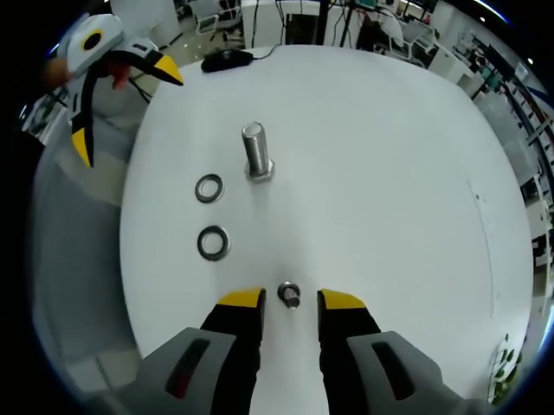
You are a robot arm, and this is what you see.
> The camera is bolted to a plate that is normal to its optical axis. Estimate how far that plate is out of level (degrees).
19 deg
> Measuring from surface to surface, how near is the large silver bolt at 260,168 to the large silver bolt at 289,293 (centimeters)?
10.3 centimetres
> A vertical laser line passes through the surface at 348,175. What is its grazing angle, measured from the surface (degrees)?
90 deg
